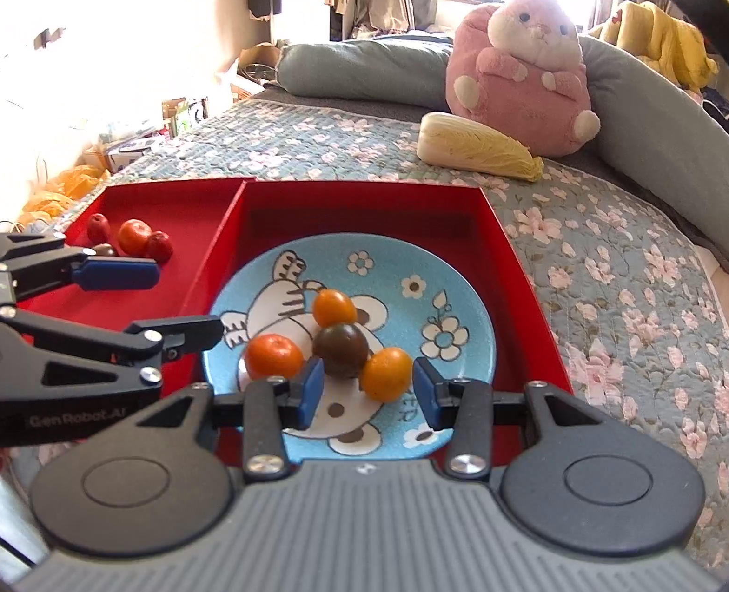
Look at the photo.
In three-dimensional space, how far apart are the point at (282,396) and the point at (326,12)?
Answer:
Looks like 231.3 cm.
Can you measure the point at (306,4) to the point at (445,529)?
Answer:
Just about 266.7 cm.
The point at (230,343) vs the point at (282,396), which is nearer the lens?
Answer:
I'd say the point at (282,396).
